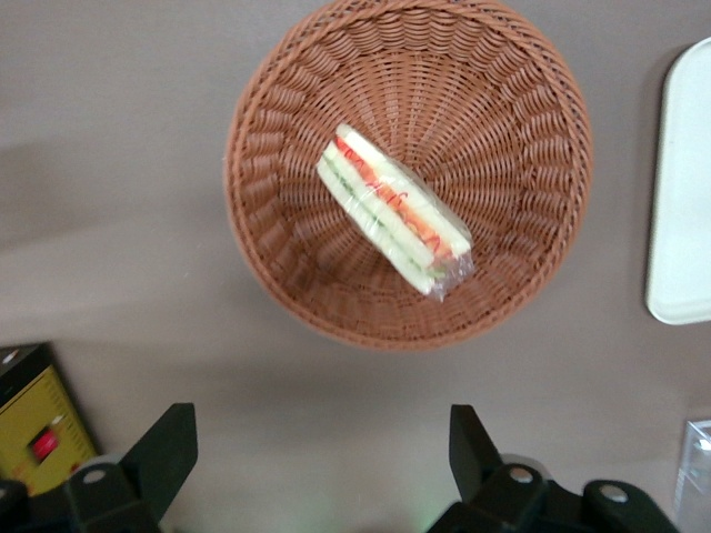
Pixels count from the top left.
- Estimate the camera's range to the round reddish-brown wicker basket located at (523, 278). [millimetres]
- 382mm
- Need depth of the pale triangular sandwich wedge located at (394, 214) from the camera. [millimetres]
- 310mm
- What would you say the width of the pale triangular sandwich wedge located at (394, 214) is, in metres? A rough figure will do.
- 0.06m
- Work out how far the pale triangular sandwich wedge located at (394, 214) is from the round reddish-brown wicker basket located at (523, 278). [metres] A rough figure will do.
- 0.15m
